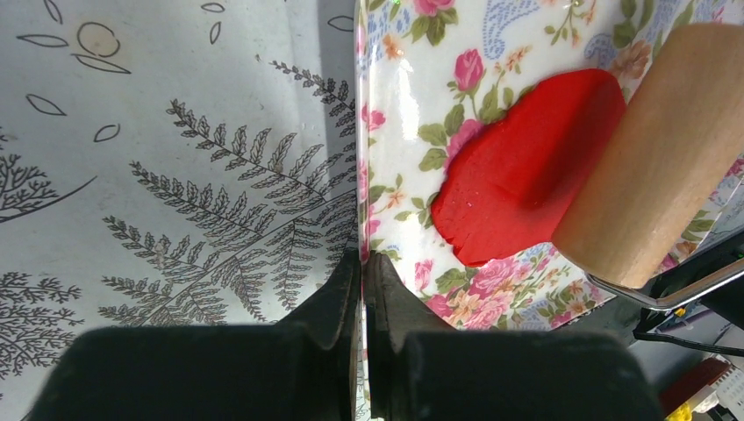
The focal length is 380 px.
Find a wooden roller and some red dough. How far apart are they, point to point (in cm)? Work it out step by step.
Wooden roller: pixel (675, 146), depth ≈ 13.6 cm
Red dough: pixel (520, 168), depth ≈ 16.4 cm
Difference across the image ≈ 4.6 cm
Depth difference = 16.4 − 13.6 = 2.8 cm
Straight-line distance = √(difference across the image² + depth difference²) = √(4.6² + 2.8²) = 5.4 cm
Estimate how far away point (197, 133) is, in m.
0.102
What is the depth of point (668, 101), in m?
0.136
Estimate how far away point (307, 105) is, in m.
0.112
